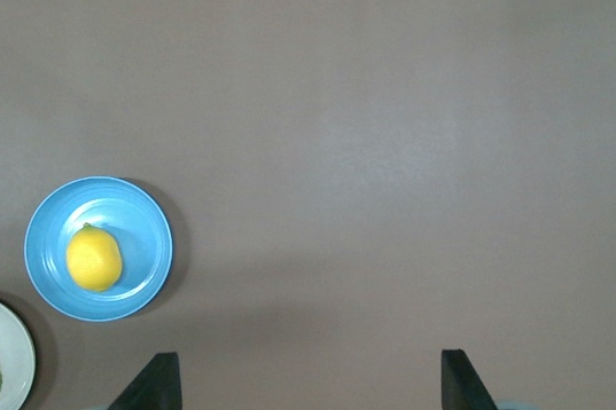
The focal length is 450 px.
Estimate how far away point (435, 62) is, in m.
0.649
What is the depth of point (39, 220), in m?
0.602
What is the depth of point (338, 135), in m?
0.641
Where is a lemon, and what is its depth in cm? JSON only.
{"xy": [92, 253], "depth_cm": 56.4}
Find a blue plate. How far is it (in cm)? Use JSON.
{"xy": [104, 202], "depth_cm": 61.6}
